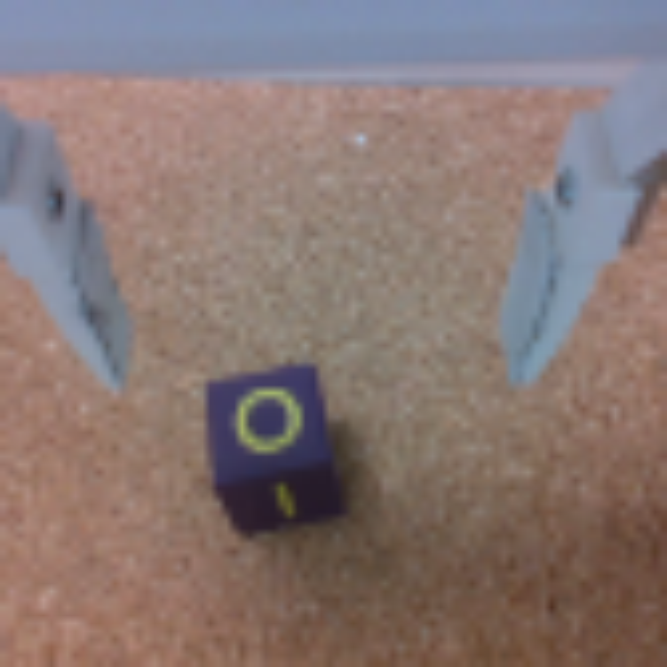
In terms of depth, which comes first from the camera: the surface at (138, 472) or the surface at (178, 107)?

The surface at (138, 472).

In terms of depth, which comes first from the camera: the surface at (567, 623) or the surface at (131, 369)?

The surface at (567, 623).

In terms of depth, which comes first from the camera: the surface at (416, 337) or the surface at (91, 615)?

The surface at (91, 615).

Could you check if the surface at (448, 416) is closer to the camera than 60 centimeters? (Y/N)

Y.

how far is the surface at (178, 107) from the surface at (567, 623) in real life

27.9 centimeters.

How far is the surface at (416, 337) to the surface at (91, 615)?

13.6 centimeters.

